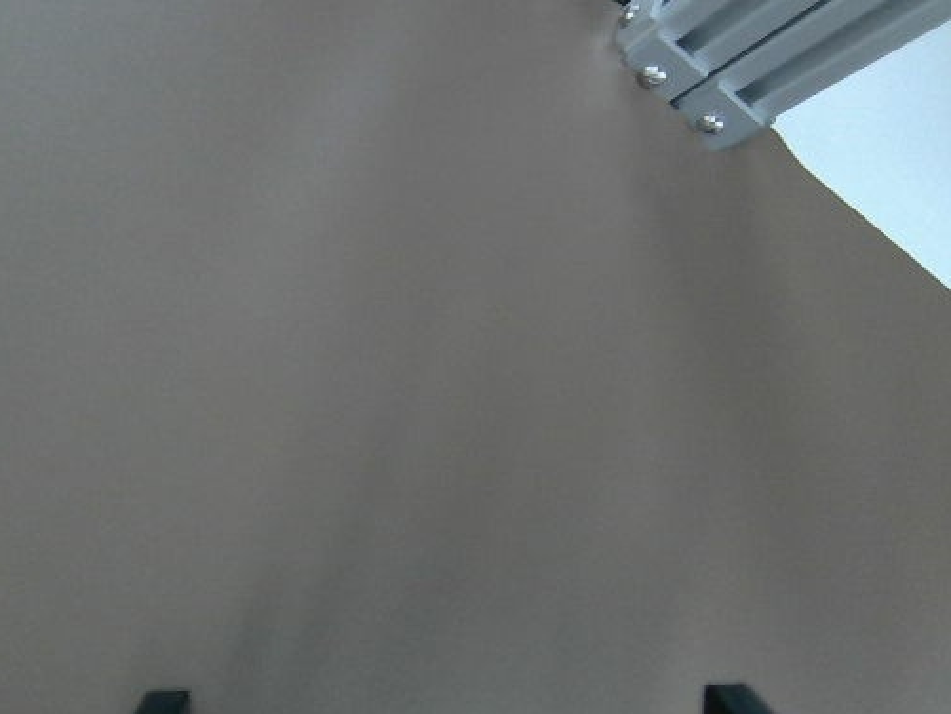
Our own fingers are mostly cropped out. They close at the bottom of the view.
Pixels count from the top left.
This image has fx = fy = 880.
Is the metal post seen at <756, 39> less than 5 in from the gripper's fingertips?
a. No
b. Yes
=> a
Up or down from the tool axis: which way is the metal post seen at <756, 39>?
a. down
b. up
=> b
